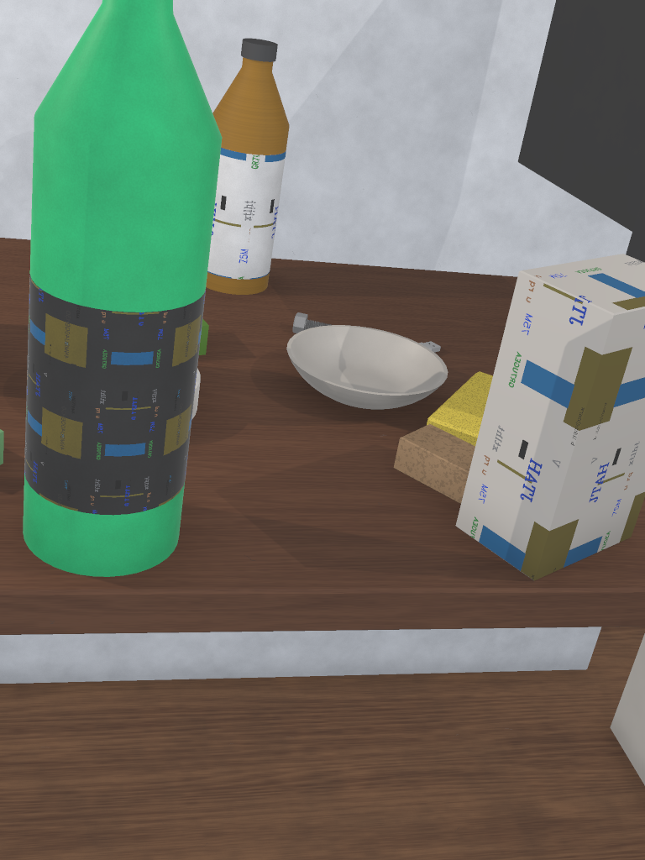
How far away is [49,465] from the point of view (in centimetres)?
55.7

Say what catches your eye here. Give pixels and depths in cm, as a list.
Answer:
- bowl (366, 366): 86.8 cm

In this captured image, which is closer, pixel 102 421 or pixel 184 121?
pixel 184 121

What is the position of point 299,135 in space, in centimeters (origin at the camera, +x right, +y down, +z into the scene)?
(-2.5, -31.9, 116.6)

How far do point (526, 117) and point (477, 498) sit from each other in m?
0.686

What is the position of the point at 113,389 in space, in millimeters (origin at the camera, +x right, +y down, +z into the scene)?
(-103, -20, 529)

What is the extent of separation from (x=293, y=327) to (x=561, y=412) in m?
0.361

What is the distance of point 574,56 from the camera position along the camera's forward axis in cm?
102.4

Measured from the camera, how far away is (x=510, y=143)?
48.01 inches

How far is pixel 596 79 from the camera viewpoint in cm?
99.2

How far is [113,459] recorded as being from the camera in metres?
0.548

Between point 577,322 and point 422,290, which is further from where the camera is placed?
point 422,290

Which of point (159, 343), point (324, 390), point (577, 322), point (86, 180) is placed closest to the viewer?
point (86, 180)

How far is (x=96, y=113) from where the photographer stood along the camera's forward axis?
474 millimetres

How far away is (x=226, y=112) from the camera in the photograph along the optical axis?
0.915 m

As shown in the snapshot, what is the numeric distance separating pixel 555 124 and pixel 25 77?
53.0 cm

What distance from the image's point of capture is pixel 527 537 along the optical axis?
2.092ft

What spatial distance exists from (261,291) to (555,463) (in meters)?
0.452
